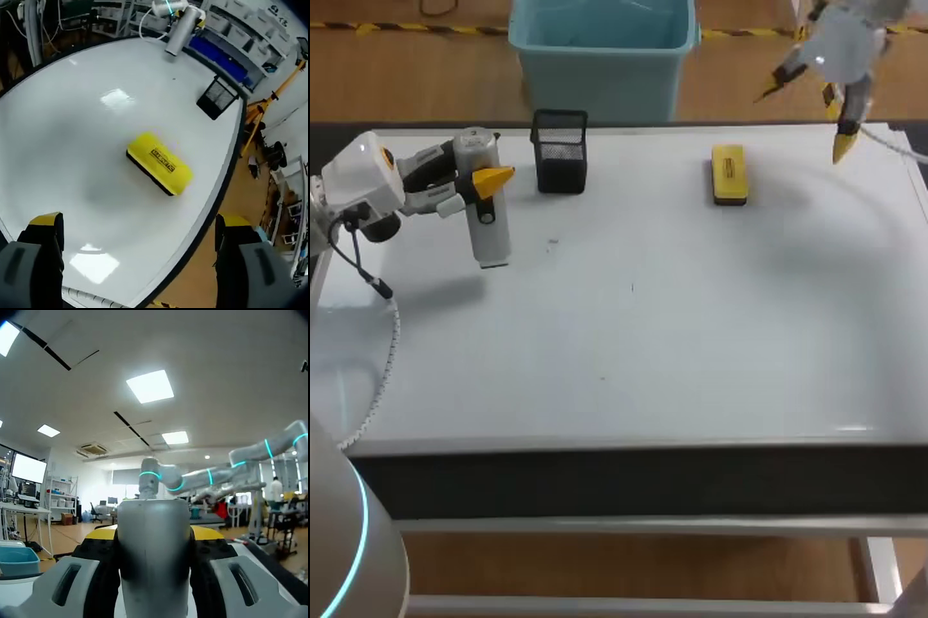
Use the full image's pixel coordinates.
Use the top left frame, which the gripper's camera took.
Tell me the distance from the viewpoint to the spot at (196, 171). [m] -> 0.253 meters
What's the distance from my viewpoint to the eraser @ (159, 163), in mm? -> 205 millimeters
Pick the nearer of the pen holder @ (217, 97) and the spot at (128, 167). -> the spot at (128, 167)
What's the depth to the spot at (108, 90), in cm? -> 27.3 centimeters
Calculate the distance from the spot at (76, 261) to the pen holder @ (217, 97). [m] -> 0.443 meters
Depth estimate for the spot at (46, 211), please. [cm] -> 14.1 centimeters
